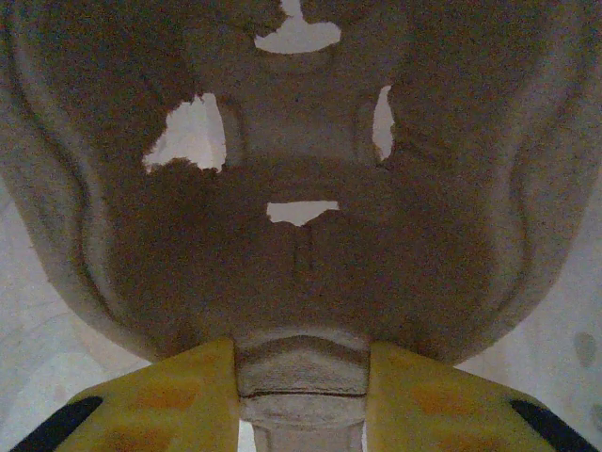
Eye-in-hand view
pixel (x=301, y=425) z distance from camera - 0.084 m
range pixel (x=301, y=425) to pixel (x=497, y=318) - 0.051 m
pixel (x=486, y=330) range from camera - 0.084 m
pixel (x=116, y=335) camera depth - 0.083 m
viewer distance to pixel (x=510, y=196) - 0.074 m
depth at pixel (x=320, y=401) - 0.083 m
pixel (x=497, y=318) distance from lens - 0.083 m
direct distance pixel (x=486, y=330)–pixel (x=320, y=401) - 0.041 m
